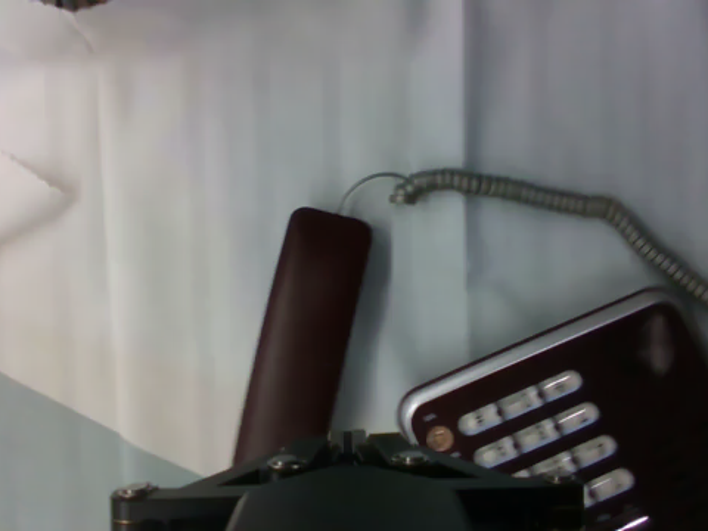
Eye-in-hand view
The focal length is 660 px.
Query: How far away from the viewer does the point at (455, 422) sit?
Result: 0.326 meters or so.
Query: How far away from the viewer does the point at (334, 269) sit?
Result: 0.345 meters or so.
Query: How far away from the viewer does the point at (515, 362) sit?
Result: 0.324 meters or so.
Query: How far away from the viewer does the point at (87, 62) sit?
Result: 0.384 meters or so.
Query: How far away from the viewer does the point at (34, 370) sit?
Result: 0.401 meters or so.
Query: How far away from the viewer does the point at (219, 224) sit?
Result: 0.380 meters or so.
